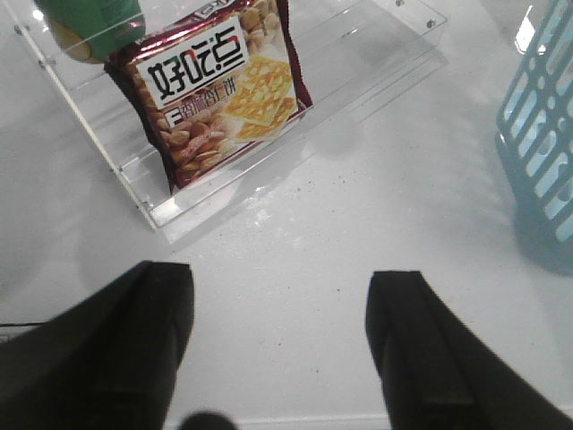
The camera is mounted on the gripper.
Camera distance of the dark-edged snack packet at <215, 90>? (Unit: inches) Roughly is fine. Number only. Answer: 13
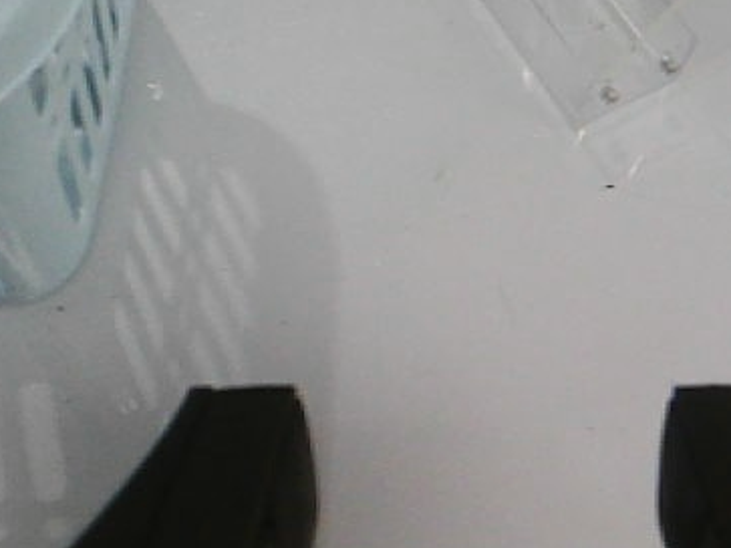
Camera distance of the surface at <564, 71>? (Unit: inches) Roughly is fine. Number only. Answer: 16
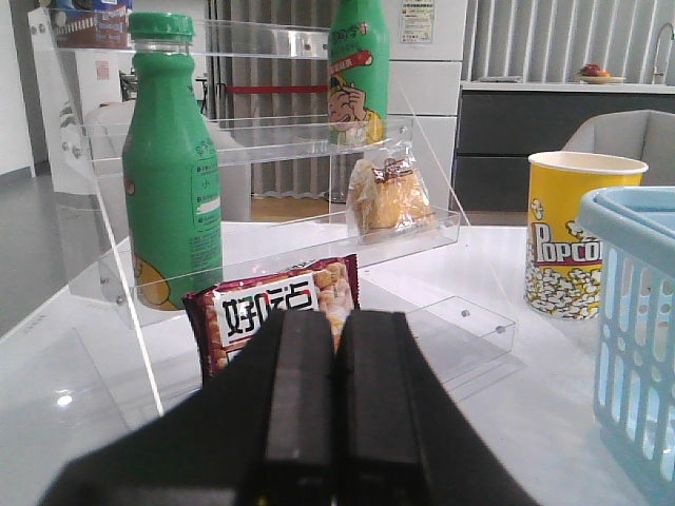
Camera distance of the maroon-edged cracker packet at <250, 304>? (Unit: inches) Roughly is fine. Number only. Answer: 14
